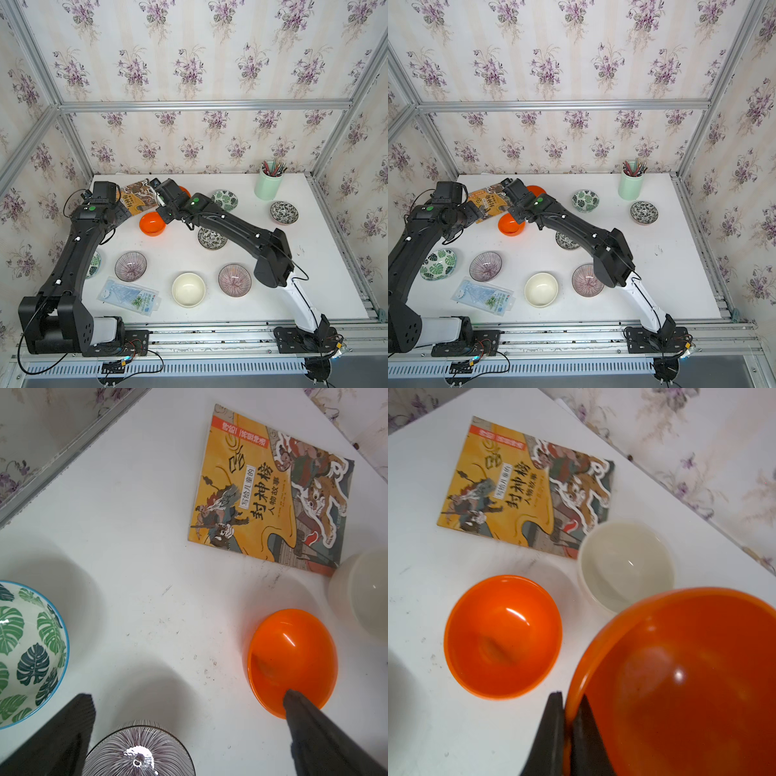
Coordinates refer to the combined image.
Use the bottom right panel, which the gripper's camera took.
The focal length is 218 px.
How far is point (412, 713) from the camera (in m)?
0.227
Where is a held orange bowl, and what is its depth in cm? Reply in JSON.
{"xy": [694, 683], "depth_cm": 12.6}
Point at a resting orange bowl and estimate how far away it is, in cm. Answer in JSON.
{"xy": [503, 636], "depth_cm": 23.9}
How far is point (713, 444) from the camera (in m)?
0.325
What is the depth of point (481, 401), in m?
0.384
